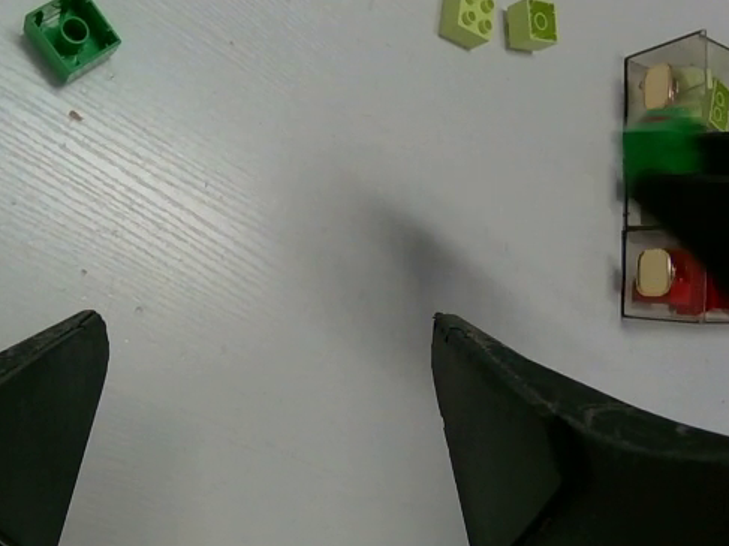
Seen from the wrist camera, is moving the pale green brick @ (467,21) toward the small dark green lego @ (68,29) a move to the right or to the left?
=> left
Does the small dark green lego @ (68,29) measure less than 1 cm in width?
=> no
